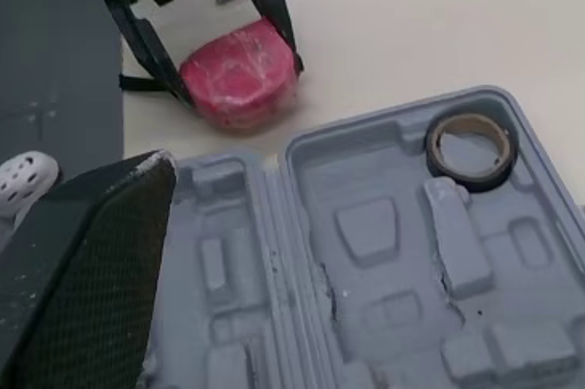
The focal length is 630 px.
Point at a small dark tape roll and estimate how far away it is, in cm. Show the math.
Position in the image: (476, 124)
Endpoints: (428, 131), (511, 169)
Size in the image = sqrt((511 - 428)**2 + (169 - 131)**2) = 91 px
Real size ~ 4.3 cm
Depth = focal length * real size / size in the image = 630 * 4.3 / 91 = 29.8 cm
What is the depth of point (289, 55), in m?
0.330
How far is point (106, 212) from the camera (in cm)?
7.3
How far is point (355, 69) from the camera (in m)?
0.353
